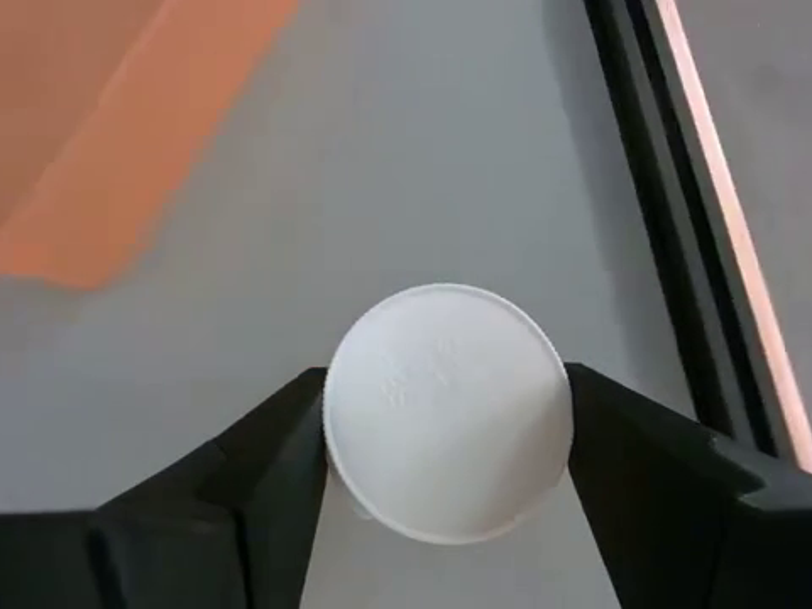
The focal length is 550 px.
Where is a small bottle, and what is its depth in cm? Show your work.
Pixel: (447, 435)
Edge pixels: (448, 283), (448, 543)
Size in the image = 543 - 283 = 260 px
Actual size: about 4.3 cm
Depth = focal length * actual size / size in the image = 550 * 4.3 / 260 = 9.1 cm
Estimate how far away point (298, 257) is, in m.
0.185
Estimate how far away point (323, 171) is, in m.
0.191
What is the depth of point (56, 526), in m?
0.034
